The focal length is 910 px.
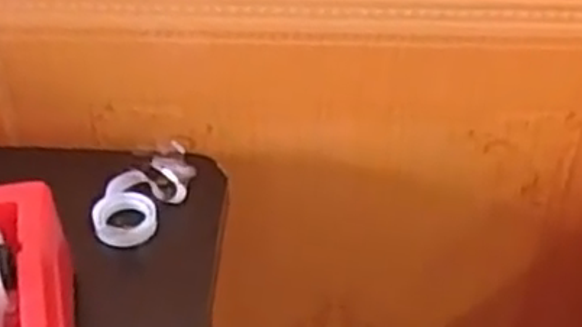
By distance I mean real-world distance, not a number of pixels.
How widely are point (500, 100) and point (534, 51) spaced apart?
4.2 cm

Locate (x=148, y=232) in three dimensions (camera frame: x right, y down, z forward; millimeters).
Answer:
(-85, 42, 550)

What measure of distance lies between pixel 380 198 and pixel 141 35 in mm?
214

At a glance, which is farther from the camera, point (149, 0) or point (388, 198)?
point (388, 198)

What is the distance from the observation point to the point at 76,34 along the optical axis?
0.60 m

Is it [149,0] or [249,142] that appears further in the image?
[249,142]

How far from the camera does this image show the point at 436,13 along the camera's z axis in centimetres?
58.0

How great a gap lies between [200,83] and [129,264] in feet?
0.49

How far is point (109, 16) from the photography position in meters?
0.60

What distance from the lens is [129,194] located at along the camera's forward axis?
0.56 m

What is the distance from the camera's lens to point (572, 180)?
0.66 metres

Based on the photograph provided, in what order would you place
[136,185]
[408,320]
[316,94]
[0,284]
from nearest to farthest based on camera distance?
[0,284] → [136,185] → [316,94] → [408,320]

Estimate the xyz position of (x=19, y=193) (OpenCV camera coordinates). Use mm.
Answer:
(-138, 16, 476)

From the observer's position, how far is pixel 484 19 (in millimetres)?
579

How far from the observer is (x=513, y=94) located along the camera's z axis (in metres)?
0.61

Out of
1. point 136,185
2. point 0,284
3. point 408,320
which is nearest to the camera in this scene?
point 0,284

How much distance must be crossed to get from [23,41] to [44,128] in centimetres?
6.7

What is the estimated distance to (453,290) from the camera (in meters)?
0.75

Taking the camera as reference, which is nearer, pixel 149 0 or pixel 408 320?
pixel 149 0

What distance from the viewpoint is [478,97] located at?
0.62 metres

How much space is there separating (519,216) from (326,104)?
6.98 inches

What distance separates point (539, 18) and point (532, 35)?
0.042ft

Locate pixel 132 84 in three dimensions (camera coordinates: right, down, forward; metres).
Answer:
(-0.107, -0.052, 0.631)
